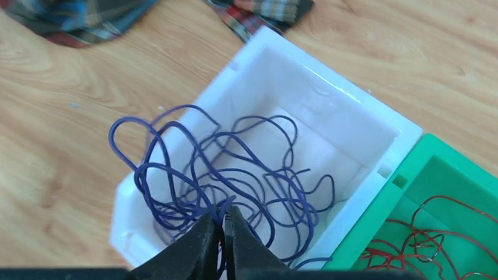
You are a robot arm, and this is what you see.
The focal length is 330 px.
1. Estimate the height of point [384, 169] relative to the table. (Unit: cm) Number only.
7.9
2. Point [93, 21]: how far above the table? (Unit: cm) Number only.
1.9
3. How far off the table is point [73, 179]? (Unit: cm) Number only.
0.0
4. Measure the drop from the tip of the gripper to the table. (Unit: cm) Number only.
11.9
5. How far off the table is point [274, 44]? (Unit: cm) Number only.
7.8
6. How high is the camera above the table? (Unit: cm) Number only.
26.8
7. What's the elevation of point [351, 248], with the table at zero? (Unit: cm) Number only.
8.0
